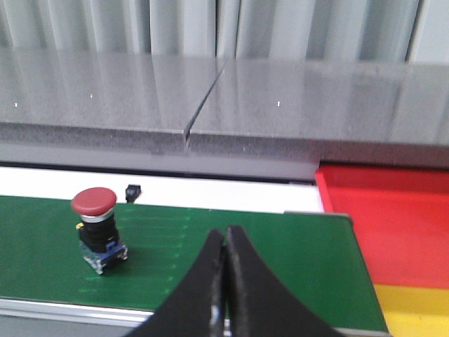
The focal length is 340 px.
> What's the fingertip-to-target distance if the target is the yellow tray at (417, 309)? (in meters) Tell me briefly.
My estimate: 0.341m.
> distance camera the red button at (97, 227)
(in meters) Tell me briefly.
0.302m or so.
> L/R offset to the red button at (97, 227) from the tips? (in meters) Tell me briefly.
Probably 0.113m to the left.
